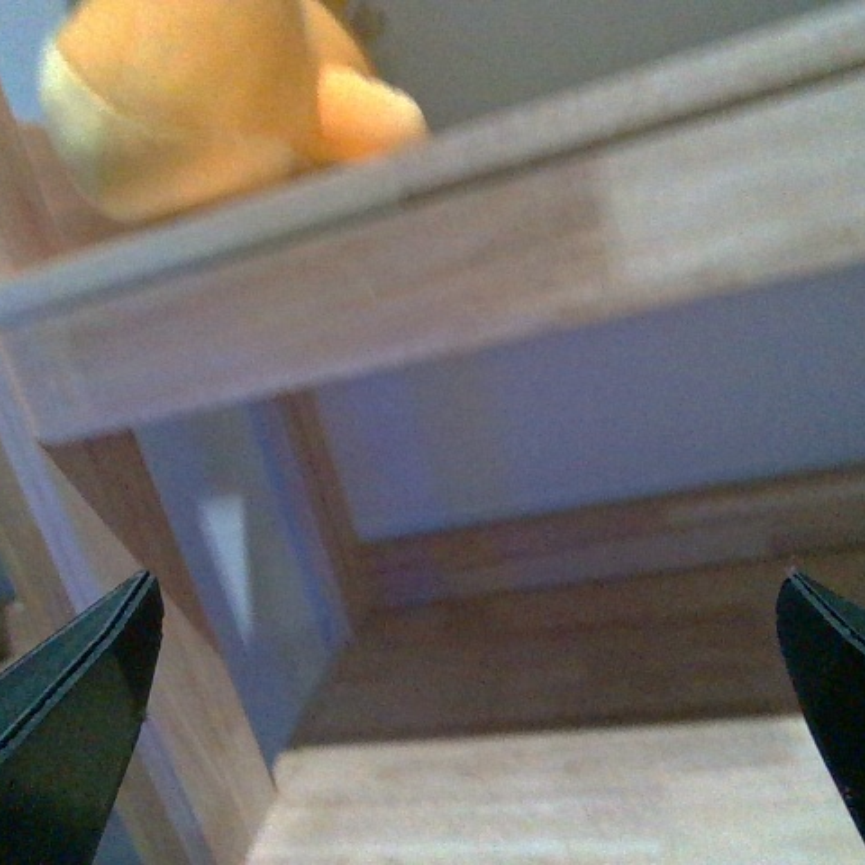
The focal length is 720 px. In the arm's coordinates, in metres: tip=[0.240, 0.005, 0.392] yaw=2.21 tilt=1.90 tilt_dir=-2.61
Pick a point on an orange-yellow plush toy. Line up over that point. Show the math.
Orange-yellow plush toy: pixel (206, 92)
Where the gripper would land: below the picture
Error right in the picture ≈ -0.044 m
Error up in the picture ≈ 0.182 m
Picture right, in the arm's axes = (cos(yaw), sin(yaw)) = (cos(2.21), sin(2.21)) = (-0.597, 0.803)
Picture up, in the arm's axes = (-sin(yaw), cos(yaw)) = (-0.803, -0.597)
Move = error right × picture right + error up × picture up = -0.044 × (-0.597, 0.803) + 0.182 × (-0.803, -0.597) = (-0.120, -0.144) m
Goal = tip + move = (0.240, 0.005) + (-0.120, -0.144) = (0.120, -0.139) m
Distance to move = √((-0.120)² + (-0.144)²) = 0.187 m
Lined up already (within 0.02 m)? 0.187 ≥ 0.02, so no
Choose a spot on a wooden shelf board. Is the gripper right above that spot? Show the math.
Wooden shelf board: pixel (550, 217)
Where the gripper would land: below the picture
Error right in the picture ≈ 0.058 m
Error up in the picture ≈ 0.146 m
Picture right, in the arm's axes = (cos(yaw), sin(yaw)) = (cos(2.21), sin(2.21)) = (-0.597, 0.803)
Picture up, in the arm's axes = (-sin(yaw), cos(yaw)) = (-0.803, -0.597)
Move = error right × picture right + error up × picture up = 0.058 × (-0.597, 0.803) + 0.146 × (-0.803, -0.597) = (-0.152, -0.041) m
Goal = tip + move = (0.240, 0.005) + (-0.152, -0.041) = (0.088, -0.036) m
Distance to move = √((-0.152)² + (-0.041)²) = 0.157 m
Lined up (within 0.02 m)? 0.157 ≥ 0.02, so no
